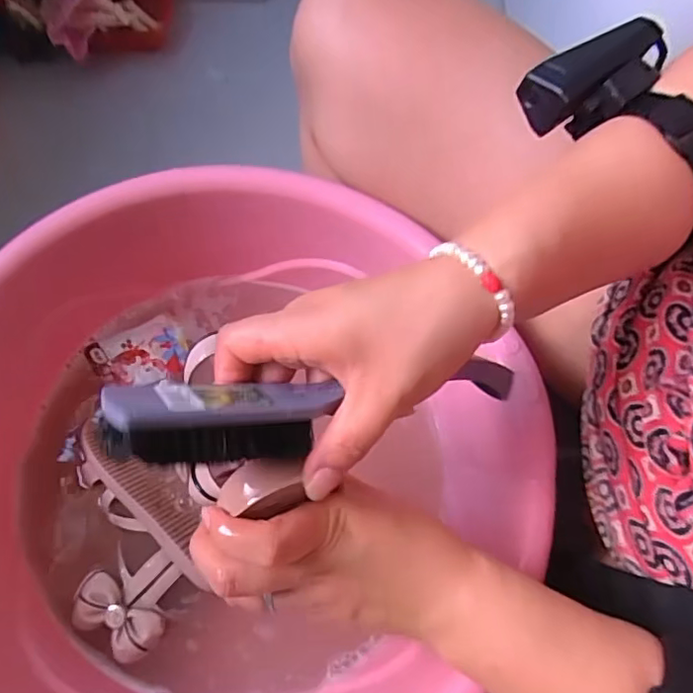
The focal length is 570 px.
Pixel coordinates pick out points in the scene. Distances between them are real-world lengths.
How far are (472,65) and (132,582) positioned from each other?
475 millimetres

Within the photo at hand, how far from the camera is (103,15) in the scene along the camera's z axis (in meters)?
1.019

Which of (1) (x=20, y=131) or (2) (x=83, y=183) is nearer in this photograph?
(1) (x=20, y=131)

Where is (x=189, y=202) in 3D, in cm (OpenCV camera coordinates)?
(-13.3, -11.9, 46.5)

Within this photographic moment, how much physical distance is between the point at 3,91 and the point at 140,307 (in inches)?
32.50

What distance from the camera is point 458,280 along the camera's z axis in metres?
0.264

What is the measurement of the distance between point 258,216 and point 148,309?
15.0cm

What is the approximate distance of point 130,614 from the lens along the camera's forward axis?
428mm

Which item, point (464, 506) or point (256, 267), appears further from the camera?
point (256, 267)

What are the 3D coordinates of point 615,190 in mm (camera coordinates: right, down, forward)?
(129, -75, 303)

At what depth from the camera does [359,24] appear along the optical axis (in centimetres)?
42.9

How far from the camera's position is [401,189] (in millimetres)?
448

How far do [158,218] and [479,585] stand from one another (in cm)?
37.0

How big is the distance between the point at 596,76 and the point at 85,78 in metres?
1.130

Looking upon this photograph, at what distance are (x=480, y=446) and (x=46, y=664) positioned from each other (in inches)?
14.44

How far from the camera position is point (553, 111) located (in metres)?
0.330

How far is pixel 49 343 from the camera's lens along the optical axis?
49.5 cm

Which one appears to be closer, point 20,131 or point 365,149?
point 365,149

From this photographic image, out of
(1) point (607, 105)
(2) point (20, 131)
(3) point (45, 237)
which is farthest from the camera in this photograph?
(2) point (20, 131)

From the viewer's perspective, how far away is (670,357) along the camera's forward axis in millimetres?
353

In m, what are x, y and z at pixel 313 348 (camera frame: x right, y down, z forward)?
(-0.016, 0.002, 0.257)

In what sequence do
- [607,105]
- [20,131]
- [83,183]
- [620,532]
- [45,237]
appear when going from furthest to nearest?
[83,183]
[20,131]
[45,237]
[620,532]
[607,105]

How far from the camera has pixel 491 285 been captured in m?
0.262
